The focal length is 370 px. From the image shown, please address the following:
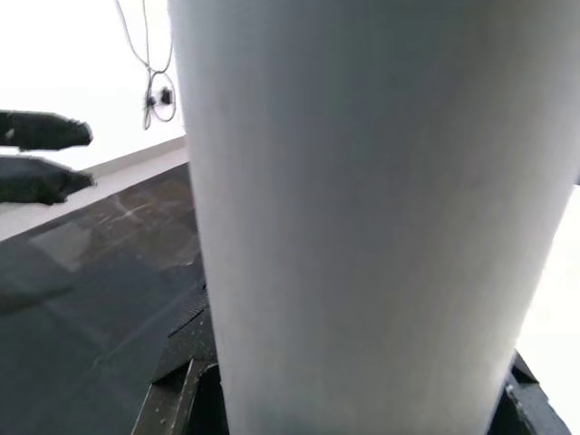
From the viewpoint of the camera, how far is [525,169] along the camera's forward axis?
0.045 meters

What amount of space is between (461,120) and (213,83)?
1.21 inches

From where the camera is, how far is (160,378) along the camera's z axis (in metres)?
0.065

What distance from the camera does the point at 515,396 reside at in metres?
0.062

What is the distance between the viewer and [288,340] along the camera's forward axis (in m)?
0.055

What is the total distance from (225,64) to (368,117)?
0.063 feet

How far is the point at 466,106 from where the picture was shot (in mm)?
40

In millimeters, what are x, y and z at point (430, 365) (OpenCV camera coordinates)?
(21, 23, 55)

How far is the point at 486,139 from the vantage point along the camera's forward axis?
0.042m

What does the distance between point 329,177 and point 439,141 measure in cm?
1.3

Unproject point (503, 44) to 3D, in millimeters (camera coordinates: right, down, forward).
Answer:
(22, -18, 39)

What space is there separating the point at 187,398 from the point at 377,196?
4.5 centimetres

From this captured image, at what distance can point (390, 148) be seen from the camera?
0.042 metres

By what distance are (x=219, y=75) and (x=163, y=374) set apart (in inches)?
2.03

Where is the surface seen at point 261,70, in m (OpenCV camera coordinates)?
(-0.004, -0.017, 0.043)

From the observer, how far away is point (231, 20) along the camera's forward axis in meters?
0.042

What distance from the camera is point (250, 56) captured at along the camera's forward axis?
0.043 meters

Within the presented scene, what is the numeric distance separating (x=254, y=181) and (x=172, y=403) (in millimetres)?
40
